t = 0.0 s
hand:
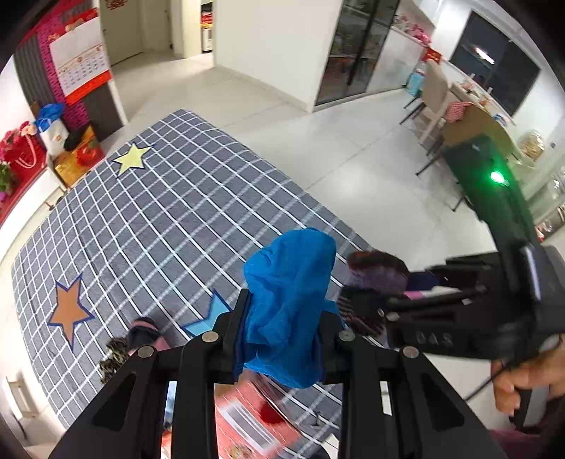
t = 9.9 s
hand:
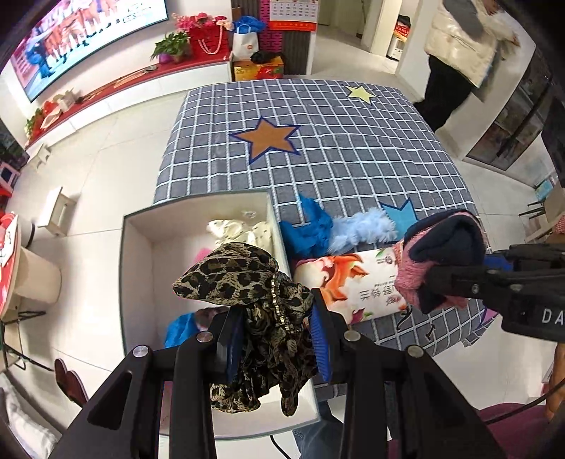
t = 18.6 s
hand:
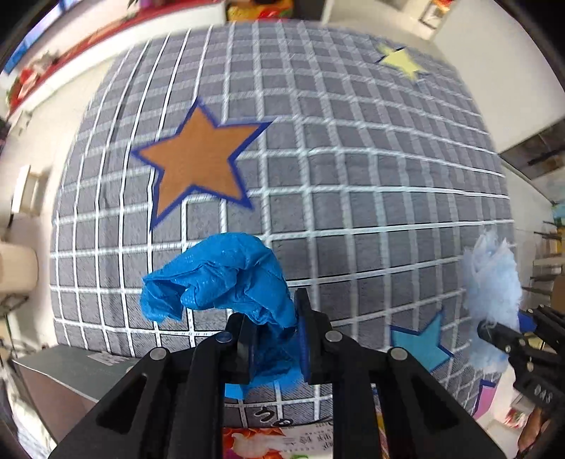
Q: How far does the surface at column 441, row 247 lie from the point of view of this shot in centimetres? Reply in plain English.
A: The camera is 20.4 centimeters from the surface at column 441, row 247.
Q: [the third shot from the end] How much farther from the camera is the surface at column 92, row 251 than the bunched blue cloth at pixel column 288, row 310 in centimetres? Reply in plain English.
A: It's 24.4 centimeters deeper.
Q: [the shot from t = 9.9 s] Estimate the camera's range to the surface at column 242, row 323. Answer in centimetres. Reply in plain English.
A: It's roughly 9.3 centimeters from the lens.
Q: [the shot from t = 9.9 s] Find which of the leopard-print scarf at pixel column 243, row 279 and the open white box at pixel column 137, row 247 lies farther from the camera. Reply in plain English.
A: That would be the open white box.
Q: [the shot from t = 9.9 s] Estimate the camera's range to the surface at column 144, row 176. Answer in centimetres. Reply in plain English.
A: Approximately 106.7 centimeters.
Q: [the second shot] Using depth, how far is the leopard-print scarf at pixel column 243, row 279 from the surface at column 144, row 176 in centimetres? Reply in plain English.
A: Looks like 129.8 centimeters.
